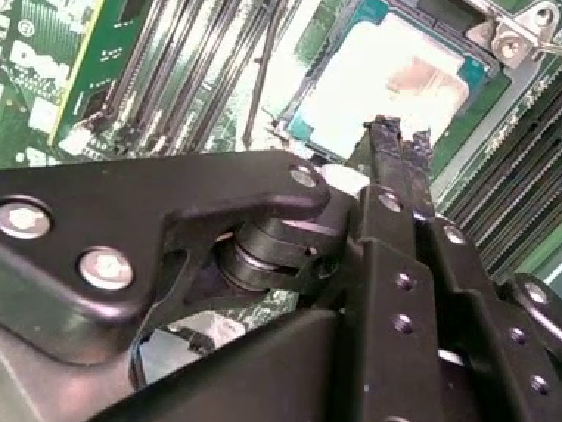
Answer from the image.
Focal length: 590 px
**Can you tell if the spot at (x=446, y=164) is closer to the camera than the spot at (x=356, y=350)?**
no

**Which is closest to the camera between the spot at (x=521, y=39) and the spot at (x=111, y=189)? Reply in plain English.**
Weighing the spot at (x=521, y=39) against the spot at (x=111, y=189) for camera distance, the nearer is the spot at (x=111, y=189).

**If I'm looking through this camera, how far away is the spot at (x=49, y=285)? Reply in plain English.**
Relative to the camera, the spot at (x=49, y=285) sits at a depth of 6.7cm.

**How far is the spot at (x=78, y=329) from me, looking through this camera? Reply in plain English.**
The depth of the spot at (x=78, y=329) is 6.8cm.

**For this image, determine the depth of the spot at (x=117, y=126). Reply in plain English.**
The camera sees the spot at (x=117, y=126) at a depth of 20.4cm.

**The spot at (x=117, y=126) is how far from the spot at (x=446, y=164)? Reply in plain English.**
The spot at (x=446, y=164) and the spot at (x=117, y=126) are 11.4cm apart.

